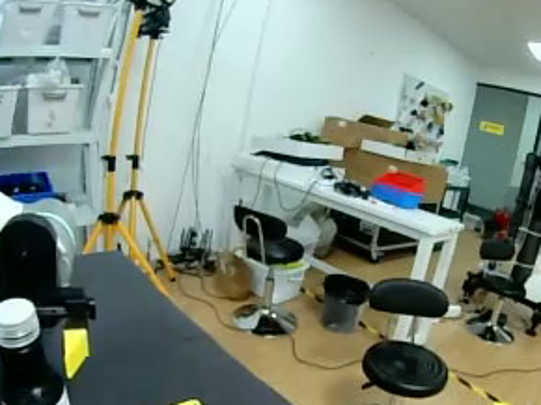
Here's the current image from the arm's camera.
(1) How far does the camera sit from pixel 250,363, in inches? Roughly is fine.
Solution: 71 in
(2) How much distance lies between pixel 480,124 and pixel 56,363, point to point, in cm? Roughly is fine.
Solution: 608 cm
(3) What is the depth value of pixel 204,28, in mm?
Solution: 2521 mm
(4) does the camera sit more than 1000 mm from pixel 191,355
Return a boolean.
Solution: false
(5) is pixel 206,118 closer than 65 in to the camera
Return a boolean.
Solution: false
